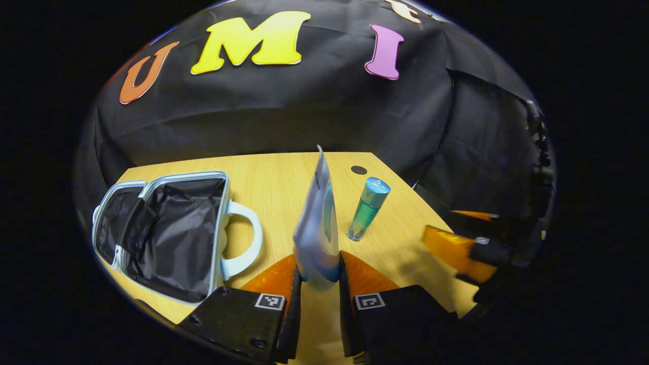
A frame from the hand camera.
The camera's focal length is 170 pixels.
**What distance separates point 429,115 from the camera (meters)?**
0.595m

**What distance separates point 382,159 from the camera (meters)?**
0.712m

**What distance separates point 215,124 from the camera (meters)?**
0.402m

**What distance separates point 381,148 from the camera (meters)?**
0.665m

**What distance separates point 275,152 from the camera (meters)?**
0.550m

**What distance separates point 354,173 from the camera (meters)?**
0.502m

